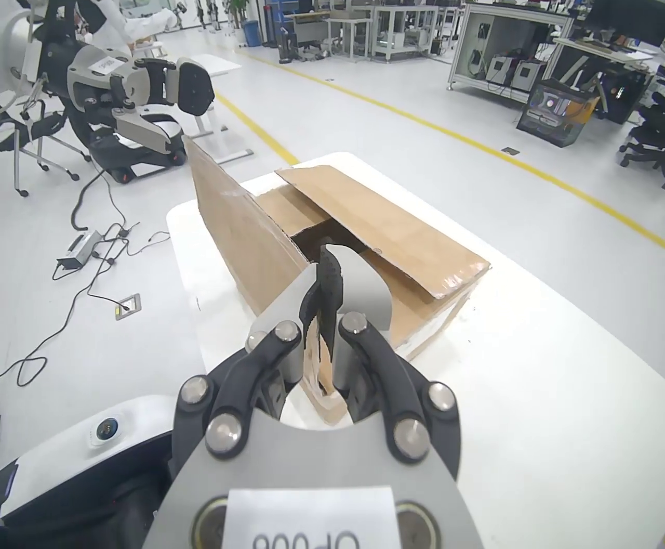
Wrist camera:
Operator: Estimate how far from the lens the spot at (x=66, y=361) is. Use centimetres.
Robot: 95.9 cm
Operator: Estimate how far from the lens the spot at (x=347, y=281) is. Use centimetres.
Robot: 10.1 cm
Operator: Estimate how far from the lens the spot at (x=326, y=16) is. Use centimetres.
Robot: 407.0 cm
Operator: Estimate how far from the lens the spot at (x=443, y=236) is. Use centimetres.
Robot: 30.8 cm
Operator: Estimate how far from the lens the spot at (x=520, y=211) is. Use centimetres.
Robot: 150.6 cm
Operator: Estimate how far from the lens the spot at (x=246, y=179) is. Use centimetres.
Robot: 186.9 cm
